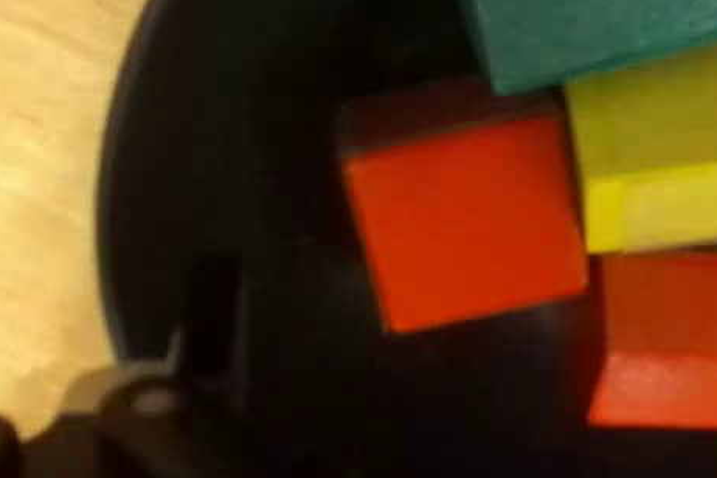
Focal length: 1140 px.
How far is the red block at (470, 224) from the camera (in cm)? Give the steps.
Physical span ≈ 4.2 cm
Edges: (440, 84), (490, 315)
Apparent span = √((490 − 440)² + (315 − 84)²) = 236 px
Distance from the camera = focal length × physical span ÷ apparent span = 1140 × 4.2 ÷ 236 = 20.3 cm
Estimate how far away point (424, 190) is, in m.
0.192
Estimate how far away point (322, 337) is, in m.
0.219
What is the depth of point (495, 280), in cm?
20.1
